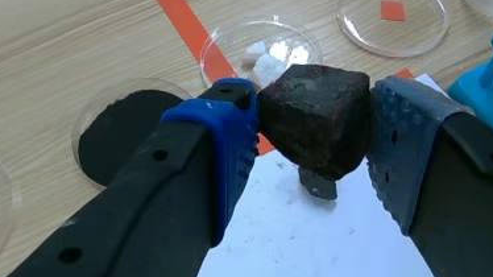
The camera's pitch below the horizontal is 60 deg.
